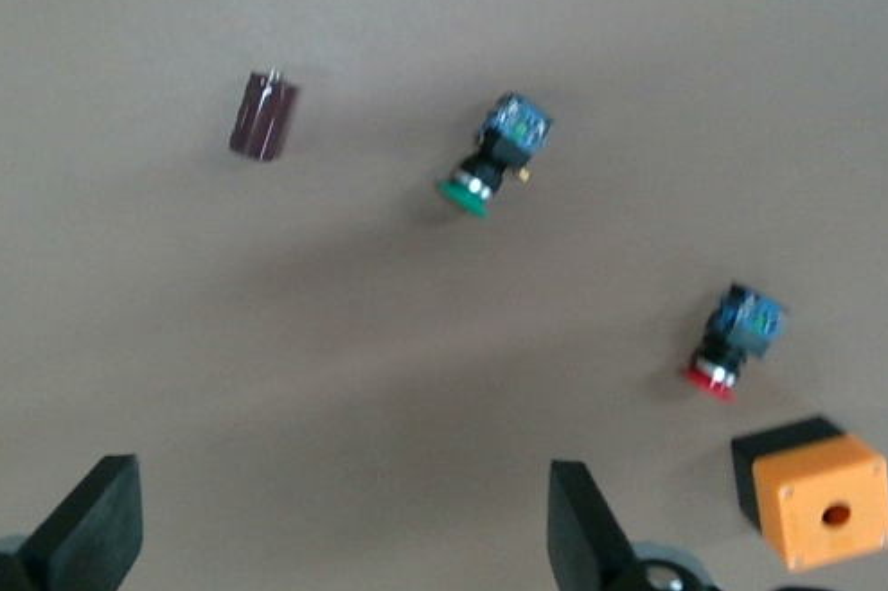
How should I move — left/right, up/down — so the gripper aims at the green-capped button located at <491, 157>?
A: 2.9 in to the right / 2.7 in up B: 2.9 in to the right / 2.7 in down C: 2.9 in to the left / 2.7 in down D: 2.9 in to the left / 2.7 in up
A
What is the remaining forward travel for the fingers to reach the green-capped button located at <491, 157>?
A: 11.6 in B: 4.8 in C: 7.4 in D: 3.1 in
A
